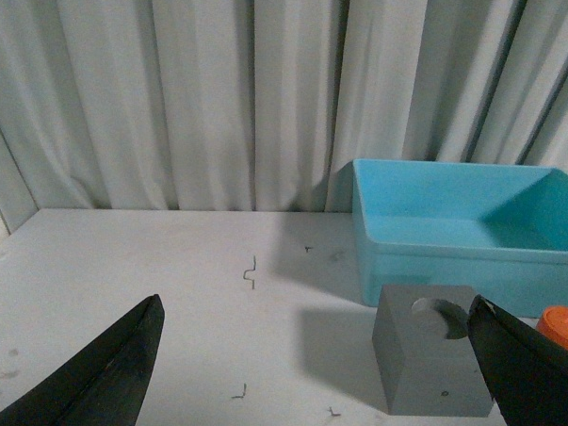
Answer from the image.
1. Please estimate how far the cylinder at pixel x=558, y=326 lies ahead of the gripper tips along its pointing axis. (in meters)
0.159 meters more.
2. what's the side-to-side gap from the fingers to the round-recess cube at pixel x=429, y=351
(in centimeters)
11.8 centimeters to the right to line up with the round-recess cube at pixel x=429, y=351.
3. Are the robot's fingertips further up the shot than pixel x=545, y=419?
Yes.
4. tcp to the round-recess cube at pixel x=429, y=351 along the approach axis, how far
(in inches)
I'd say 5.3 inches.
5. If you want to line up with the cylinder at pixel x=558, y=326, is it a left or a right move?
right
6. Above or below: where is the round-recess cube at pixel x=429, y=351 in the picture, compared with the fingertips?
The round-recess cube at pixel x=429, y=351 appears below the fingertips in the picture.
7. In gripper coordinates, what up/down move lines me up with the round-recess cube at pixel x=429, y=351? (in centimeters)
For the arm to point straight at the round-recess cube at pixel x=429, y=351, its up/down shift in the tool frame is 17.6 centimeters down.
